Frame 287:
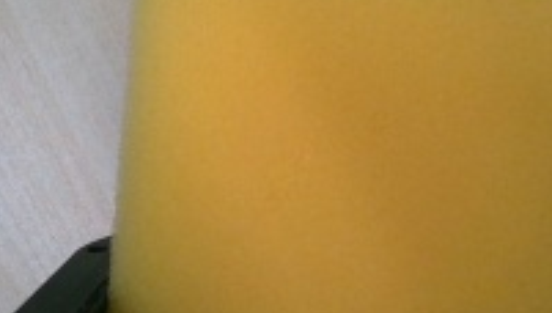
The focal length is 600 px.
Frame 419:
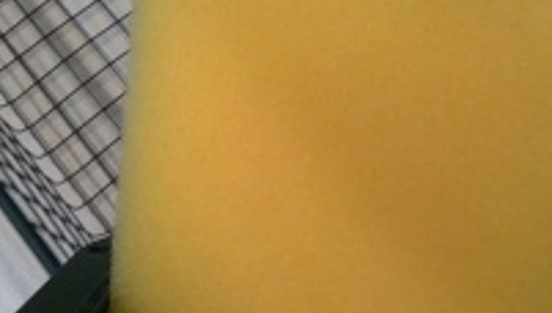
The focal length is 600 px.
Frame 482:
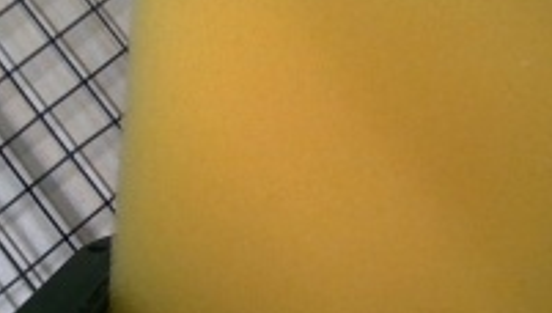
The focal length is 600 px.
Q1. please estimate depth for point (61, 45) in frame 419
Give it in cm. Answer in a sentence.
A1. In camera coordinates, point (61, 45) in frame 419 has a depth of 24.5 cm.

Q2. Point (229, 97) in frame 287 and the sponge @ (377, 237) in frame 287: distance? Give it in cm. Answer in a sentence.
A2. distance from point (229, 97) in frame 287 to the sponge @ (377, 237) in frame 287 is roughly 2.4 cm

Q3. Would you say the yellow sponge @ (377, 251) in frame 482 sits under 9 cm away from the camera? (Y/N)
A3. Y

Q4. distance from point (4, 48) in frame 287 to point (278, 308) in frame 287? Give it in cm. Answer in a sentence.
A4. Between point (4, 48) in frame 287 and point (278, 308) in frame 287, the distance is 11.6 cm.

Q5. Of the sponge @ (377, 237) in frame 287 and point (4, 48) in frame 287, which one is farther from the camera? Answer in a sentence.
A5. Given point (4, 48) in frame 287 and the sponge @ (377, 237) in frame 287, the farther one from the lens is point (4, 48) in frame 287.

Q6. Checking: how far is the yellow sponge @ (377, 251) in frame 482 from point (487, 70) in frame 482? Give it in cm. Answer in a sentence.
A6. Taking depth into account, the yellow sponge @ (377, 251) in frame 482 and point (487, 70) in frame 482 are 2.5 cm apart.

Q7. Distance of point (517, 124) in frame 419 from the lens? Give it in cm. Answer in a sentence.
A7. Relative to the camera, point (517, 124) in frame 419 sits at a depth of 7.0 cm.

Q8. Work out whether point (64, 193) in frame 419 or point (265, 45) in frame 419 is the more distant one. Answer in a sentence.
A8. Ranking point (64, 193) in frame 419 and point (265, 45) in frame 419 by depth, the farther comes out as point (64, 193) in frame 419.

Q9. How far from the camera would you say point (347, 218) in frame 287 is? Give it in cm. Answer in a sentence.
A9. Point (347, 218) in frame 287 has a depth from the camera of 7.0 cm.

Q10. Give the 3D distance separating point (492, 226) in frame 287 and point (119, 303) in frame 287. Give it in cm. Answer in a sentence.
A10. Measured point to point, point (492, 226) in frame 287 and point (119, 303) in frame 287 are 4.7 cm apart.

